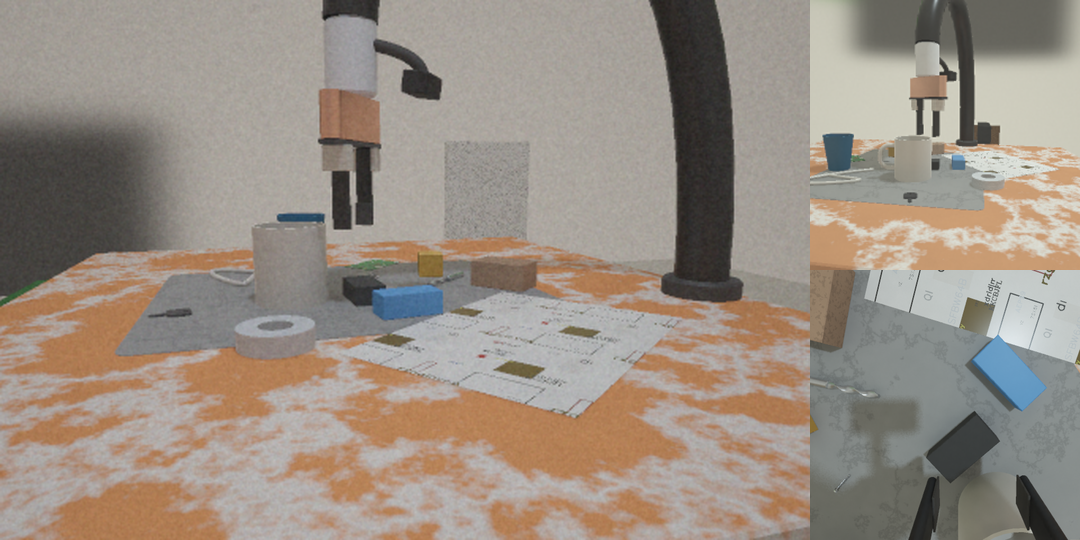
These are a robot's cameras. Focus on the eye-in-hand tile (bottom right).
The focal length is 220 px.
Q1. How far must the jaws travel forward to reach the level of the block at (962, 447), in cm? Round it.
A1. 6 centimeters

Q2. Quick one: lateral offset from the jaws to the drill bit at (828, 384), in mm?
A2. Left 145 millimeters

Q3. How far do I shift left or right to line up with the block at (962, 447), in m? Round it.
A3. Left 0.01 meters

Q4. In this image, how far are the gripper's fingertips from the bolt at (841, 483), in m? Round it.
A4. 0.17 meters

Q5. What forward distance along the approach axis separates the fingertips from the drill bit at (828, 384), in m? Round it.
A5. 0.08 meters

